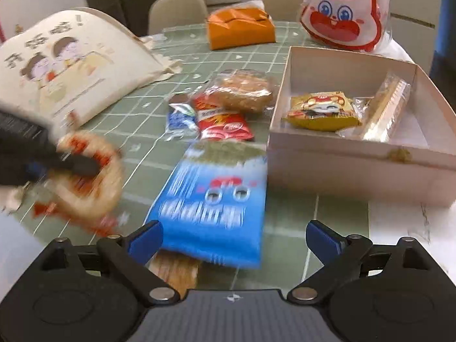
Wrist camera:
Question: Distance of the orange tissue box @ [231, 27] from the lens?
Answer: About 18.8 in

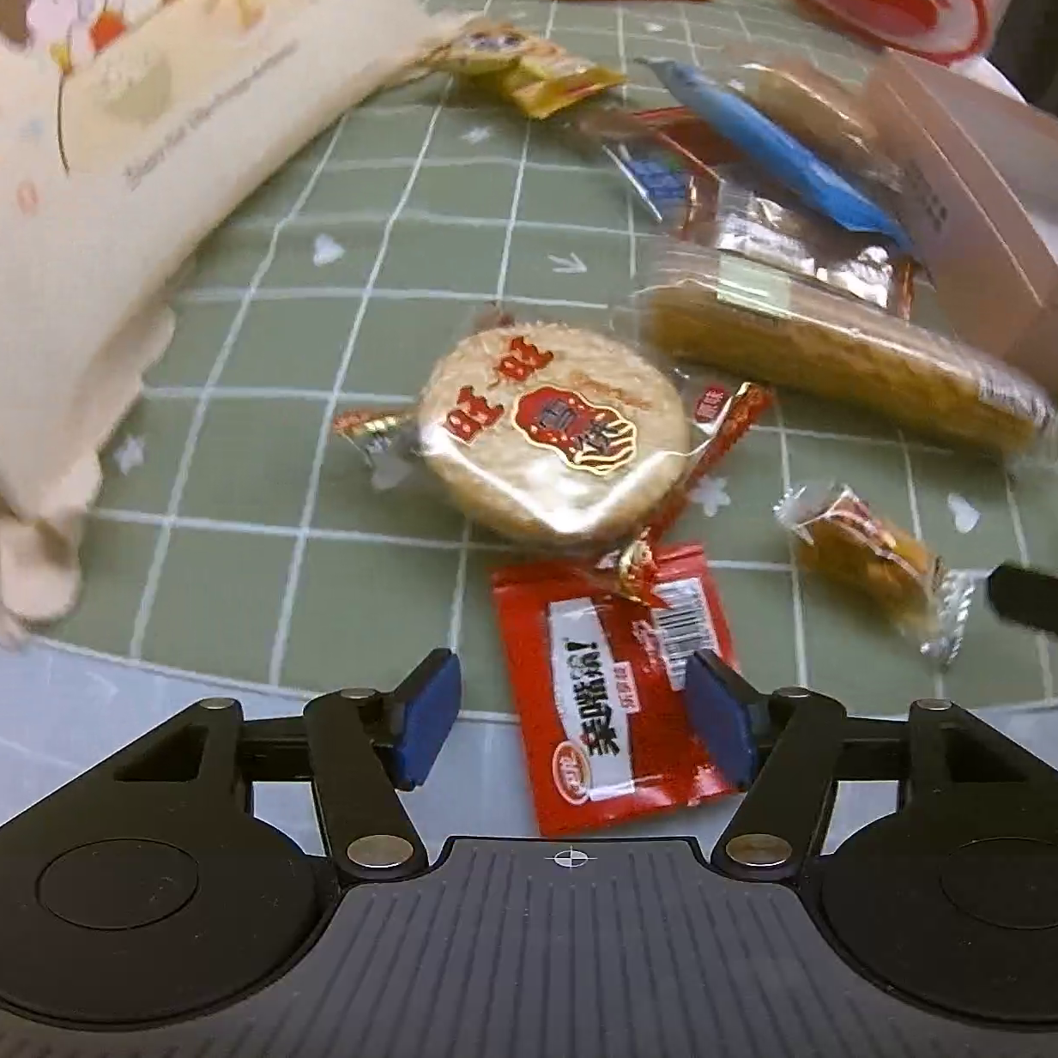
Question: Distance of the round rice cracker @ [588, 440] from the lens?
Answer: About 7.0 in

